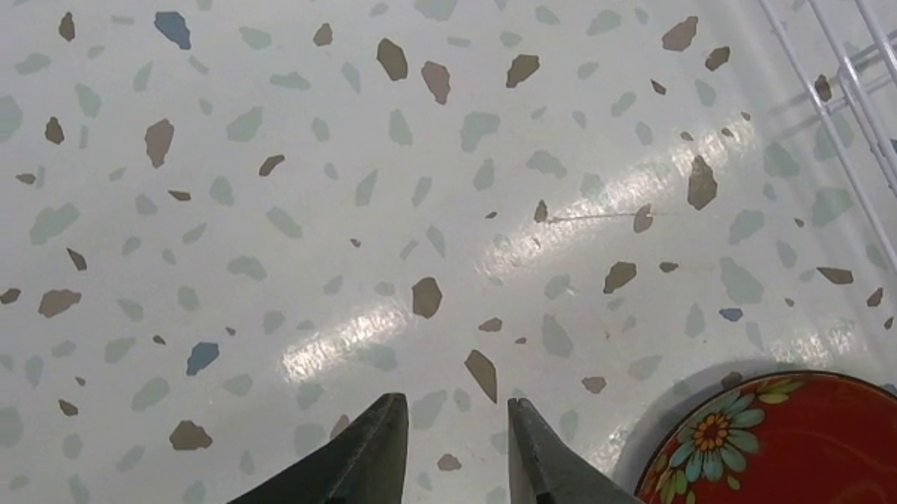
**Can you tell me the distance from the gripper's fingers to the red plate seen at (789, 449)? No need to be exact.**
I'd put it at 20 centimeters.

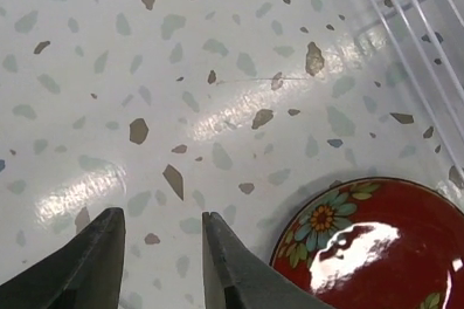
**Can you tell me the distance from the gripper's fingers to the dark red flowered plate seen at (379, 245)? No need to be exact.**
I'd put it at 24 centimeters.

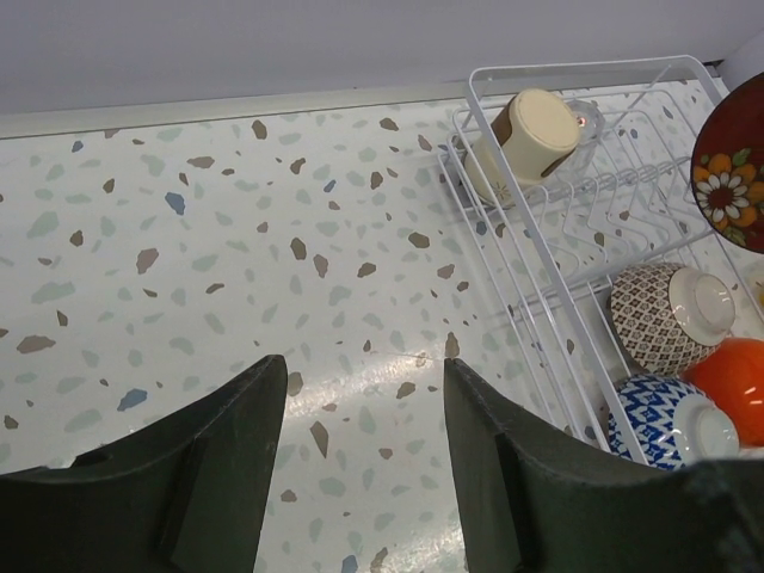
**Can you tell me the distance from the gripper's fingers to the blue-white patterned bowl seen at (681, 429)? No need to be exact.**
I'd put it at 34 centimeters.

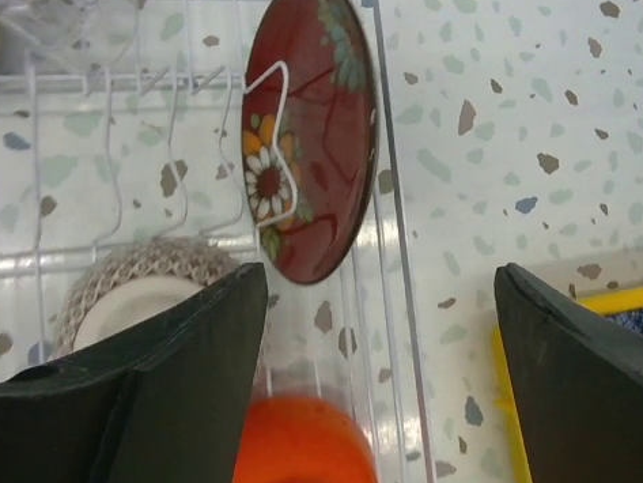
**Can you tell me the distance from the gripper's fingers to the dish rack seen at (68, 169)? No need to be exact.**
I'd put it at 26 centimeters.

